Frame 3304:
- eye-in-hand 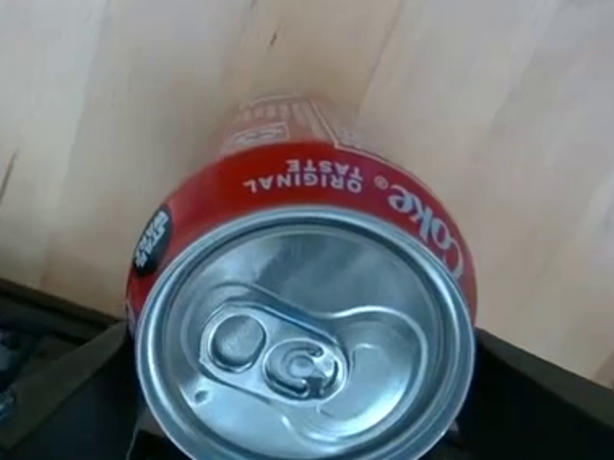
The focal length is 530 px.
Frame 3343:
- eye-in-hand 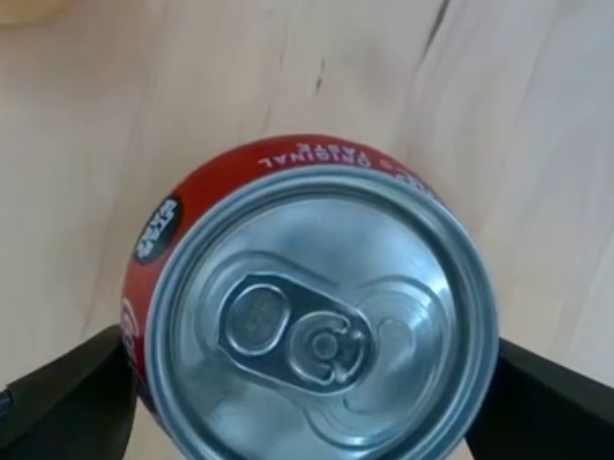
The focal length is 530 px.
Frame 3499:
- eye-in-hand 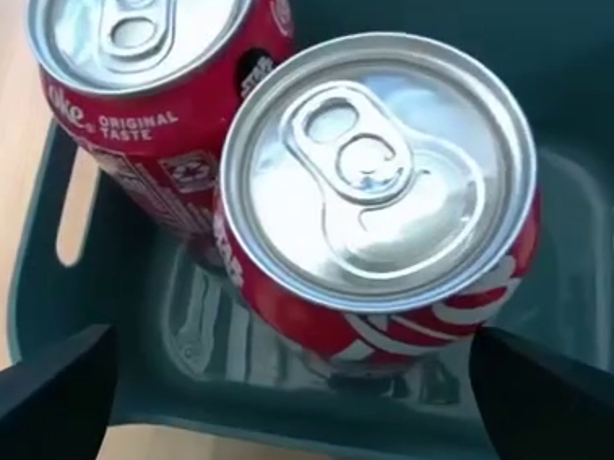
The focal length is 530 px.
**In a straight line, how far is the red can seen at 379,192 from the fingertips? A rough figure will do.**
Roughly 4 cm

